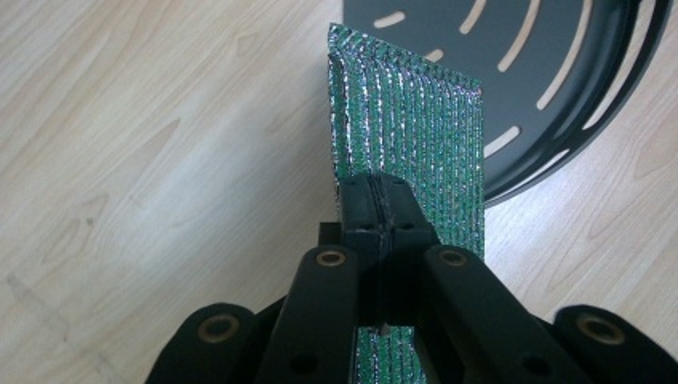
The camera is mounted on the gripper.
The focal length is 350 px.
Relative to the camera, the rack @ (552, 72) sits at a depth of 0.26 m.
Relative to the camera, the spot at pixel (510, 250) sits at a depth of 0.25 m.
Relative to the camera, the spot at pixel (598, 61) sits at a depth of 0.26 m.
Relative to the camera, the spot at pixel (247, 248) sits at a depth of 0.24 m.
